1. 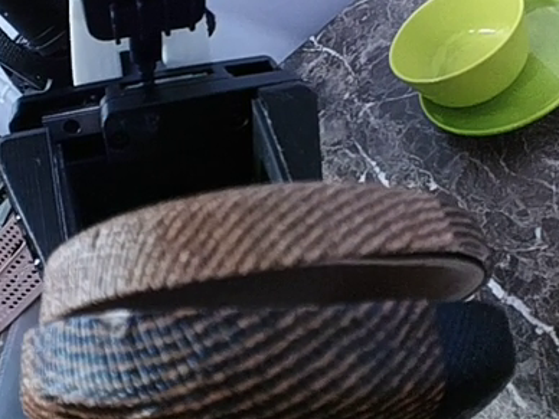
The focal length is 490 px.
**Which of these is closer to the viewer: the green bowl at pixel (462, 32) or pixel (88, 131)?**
Going with pixel (88, 131).

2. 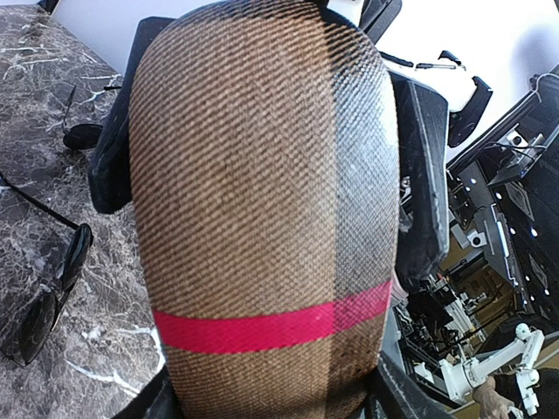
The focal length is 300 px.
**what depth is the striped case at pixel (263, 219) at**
55 mm or so.

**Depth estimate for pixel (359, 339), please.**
66 mm or so.

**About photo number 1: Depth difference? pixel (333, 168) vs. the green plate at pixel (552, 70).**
That's about 130 mm.

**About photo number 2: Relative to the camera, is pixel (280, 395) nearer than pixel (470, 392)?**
Yes.

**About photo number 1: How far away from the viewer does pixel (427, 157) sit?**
Approximately 357 mm.

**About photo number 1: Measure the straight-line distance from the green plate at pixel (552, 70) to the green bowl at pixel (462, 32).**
It comes to 92 mm.

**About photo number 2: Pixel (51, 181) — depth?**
Pixel (51, 181) sits about 268 mm away.

